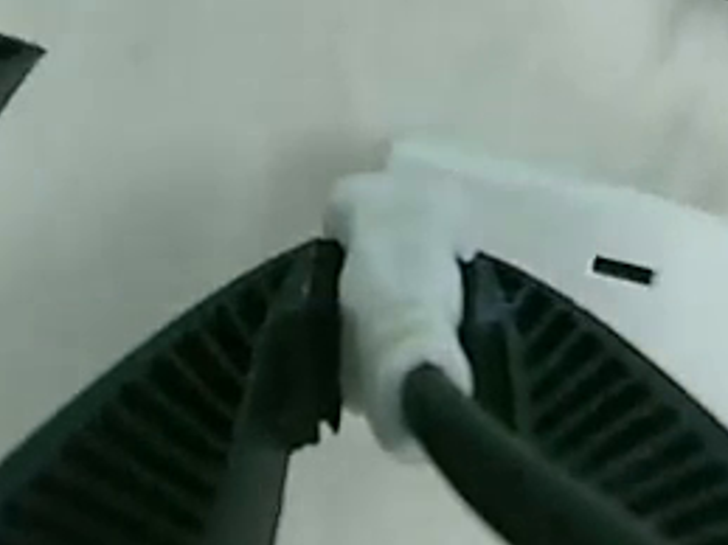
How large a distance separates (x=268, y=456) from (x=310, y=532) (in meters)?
0.056

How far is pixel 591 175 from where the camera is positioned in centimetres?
15.8

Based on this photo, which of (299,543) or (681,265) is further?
(299,543)

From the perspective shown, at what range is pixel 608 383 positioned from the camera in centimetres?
11.2

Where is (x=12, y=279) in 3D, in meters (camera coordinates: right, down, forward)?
(-0.046, 0.001, 0.172)

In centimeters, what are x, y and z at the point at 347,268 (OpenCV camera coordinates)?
(-0.2, 0.0, 13.5)

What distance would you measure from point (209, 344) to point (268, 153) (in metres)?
0.052

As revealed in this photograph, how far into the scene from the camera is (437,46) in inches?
6.35

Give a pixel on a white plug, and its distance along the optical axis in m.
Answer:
(608, 268), 0.140 m

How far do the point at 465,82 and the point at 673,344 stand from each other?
44 mm

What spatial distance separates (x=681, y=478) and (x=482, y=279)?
3.7 cm

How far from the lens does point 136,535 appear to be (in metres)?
0.096

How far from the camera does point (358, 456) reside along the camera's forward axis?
165 millimetres

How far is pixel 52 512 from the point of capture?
9.7 centimetres

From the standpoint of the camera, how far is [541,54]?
0.159 meters

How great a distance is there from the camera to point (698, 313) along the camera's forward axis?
13.8 cm
